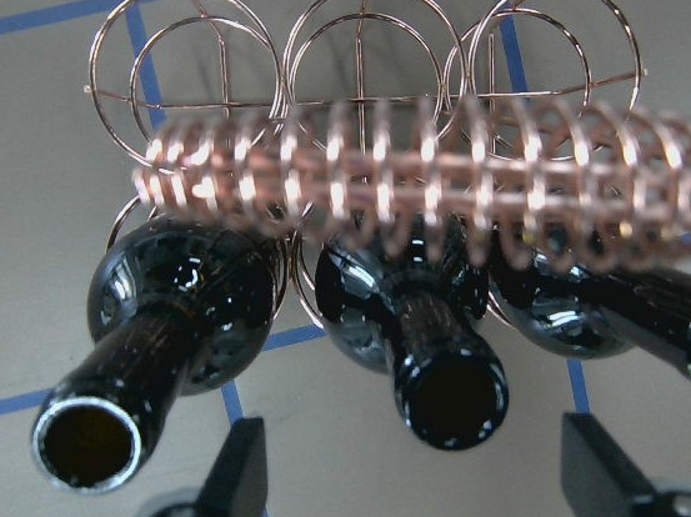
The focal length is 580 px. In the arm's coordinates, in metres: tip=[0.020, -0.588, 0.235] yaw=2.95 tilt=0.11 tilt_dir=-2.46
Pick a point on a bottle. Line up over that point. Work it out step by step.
Bottle: pixel (183, 294)
Spot straight below the gripper: (387, 368)
Error right in the picture ≈ -0.072 m
Error up in the picture ≈ 0.034 m
Picture right, in the arm's axes = (cos(yaw), sin(yaw)) = (cos(2.95), sin(2.95)) = (-0.982, 0.190)
Picture up, in the arm's axes = (-sin(yaw), cos(yaw)) = (-0.190, -0.982)
Move = error right × picture right + error up × picture up = -0.072 × (-0.982, 0.190) + 0.034 × (-0.190, -0.982) = (0.064, -0.047) m
Goal = tip + move = (0.020, -0.588) + (0.064, -0.047) = (0.084, -0.635) m
Length of the move = √(0.064² + (-0.047)²) = 0.079 m
Lined up to begin with (within 0.02 m)? 0.079 ≥ 0.02, so no
